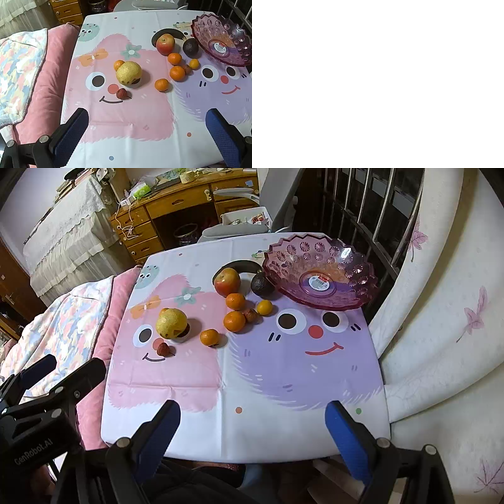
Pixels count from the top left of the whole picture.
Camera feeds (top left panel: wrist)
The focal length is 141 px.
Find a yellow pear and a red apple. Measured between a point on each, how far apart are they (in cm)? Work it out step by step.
Yellow pear: at (128, 73), depth ≈ 36.6 cm
Red apple: at (164, 43), depth ≈ 44.0 cm
Gap in the image plane ≈ 14.1 cm
Depth gap = 44.0 - 36.6 = 7.4 cm
Total distance = √(gap in the image plane² + depth gap²) = √(14.1² + 7.4²) = 15.9 cm
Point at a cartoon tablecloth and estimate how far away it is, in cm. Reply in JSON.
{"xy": [147, 120], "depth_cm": 35.7}
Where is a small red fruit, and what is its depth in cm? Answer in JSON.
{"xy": [122, 93], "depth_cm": 37.1}
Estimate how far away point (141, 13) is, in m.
0.613
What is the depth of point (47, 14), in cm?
120.1
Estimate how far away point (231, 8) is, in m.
0.626
